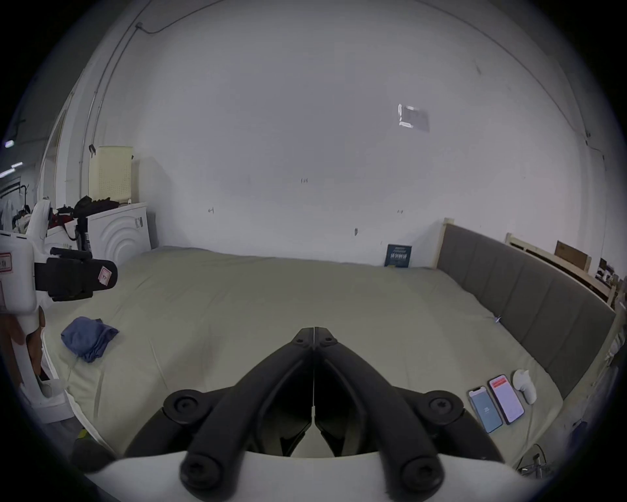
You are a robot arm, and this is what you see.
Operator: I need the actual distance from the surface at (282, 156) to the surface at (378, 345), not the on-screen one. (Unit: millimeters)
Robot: approximately 1069 millimeters
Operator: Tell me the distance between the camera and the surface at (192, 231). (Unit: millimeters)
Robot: approximately 1198 millimeters
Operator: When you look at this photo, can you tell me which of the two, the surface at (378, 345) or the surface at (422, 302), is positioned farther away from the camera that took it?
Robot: the surface at (422, 302)
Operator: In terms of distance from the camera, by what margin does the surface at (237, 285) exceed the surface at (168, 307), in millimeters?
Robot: approximately 218 millimeters
